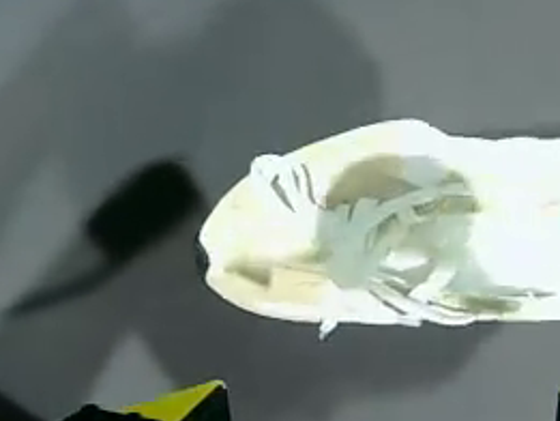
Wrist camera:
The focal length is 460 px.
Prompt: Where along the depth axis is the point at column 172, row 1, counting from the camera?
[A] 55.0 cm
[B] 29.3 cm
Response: B

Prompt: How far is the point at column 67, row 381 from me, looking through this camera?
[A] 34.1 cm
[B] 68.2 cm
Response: A

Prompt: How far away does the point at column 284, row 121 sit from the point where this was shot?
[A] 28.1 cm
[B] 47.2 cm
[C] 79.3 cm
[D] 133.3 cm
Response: A

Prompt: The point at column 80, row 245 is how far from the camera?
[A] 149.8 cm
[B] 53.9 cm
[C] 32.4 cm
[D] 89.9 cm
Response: C

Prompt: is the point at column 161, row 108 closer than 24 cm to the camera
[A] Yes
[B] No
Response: B

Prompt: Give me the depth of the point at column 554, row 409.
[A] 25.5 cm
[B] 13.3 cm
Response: A

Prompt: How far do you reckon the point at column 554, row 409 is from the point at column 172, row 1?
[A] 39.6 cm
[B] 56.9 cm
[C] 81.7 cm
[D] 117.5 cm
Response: A

